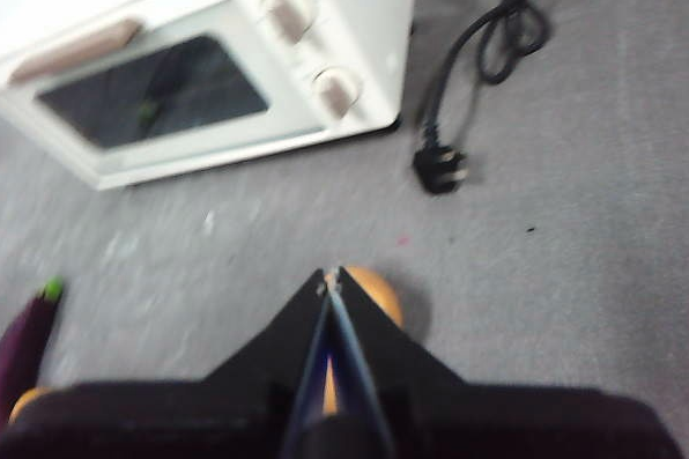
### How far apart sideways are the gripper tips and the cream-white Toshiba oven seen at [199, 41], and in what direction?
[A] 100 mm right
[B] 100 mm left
B

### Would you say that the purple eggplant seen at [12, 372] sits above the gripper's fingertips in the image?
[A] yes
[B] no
B

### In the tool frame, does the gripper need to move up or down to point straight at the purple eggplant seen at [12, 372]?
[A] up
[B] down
B

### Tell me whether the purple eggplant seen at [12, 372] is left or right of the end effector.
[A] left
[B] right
A

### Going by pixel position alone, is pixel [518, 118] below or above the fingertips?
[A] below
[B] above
B

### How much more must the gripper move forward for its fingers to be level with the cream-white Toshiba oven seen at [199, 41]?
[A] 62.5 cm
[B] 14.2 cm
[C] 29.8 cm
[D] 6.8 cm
C

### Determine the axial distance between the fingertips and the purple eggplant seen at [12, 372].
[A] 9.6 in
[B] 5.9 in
A

